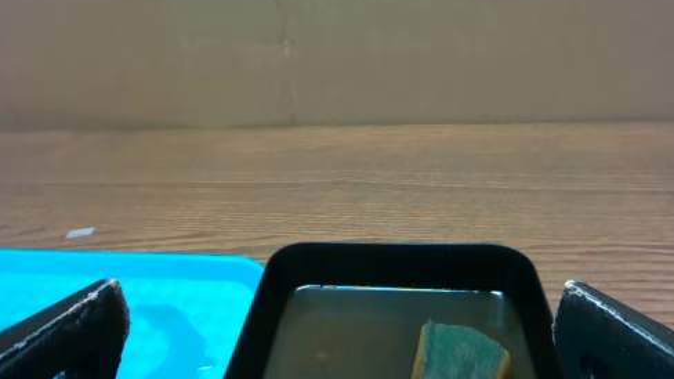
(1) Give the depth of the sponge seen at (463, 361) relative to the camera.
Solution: 249 millimetres
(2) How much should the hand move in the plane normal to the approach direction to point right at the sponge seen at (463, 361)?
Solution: 69 millimetres right, 145 millimetres down
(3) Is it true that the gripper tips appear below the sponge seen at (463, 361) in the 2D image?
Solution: no
